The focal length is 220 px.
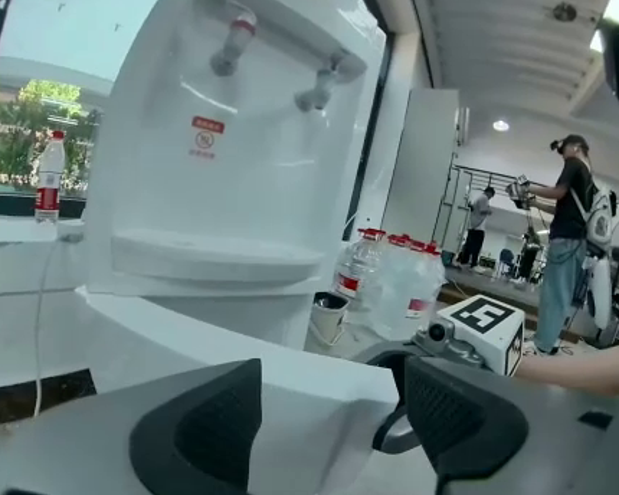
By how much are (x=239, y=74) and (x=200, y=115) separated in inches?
2.70

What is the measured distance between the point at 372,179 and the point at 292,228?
161.0 centimetres

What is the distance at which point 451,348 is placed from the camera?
173 millimetres

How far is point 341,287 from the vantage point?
3.630 feet

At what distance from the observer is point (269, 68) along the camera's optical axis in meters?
0.227

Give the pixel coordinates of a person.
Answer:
(570, 238)

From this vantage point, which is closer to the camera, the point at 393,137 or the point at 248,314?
the point at 248,314

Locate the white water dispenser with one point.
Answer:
(245, 135)

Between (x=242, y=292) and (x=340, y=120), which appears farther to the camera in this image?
(x=340, y=120)

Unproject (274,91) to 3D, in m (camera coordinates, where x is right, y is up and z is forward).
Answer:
(-0.047, 0.193, 0.239)

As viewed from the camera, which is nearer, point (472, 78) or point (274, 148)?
point (274, 148)

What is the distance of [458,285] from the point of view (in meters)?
2.096

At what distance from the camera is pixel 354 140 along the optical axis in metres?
0.287

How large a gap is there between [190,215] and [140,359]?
5.87 inches

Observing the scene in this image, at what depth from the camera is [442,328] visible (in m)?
0.188

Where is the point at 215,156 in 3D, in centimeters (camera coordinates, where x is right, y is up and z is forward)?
(-10.4, 10.0, 22.4)

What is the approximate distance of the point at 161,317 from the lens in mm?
136

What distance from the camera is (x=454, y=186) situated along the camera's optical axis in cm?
179.3

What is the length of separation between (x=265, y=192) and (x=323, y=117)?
0.446 feet
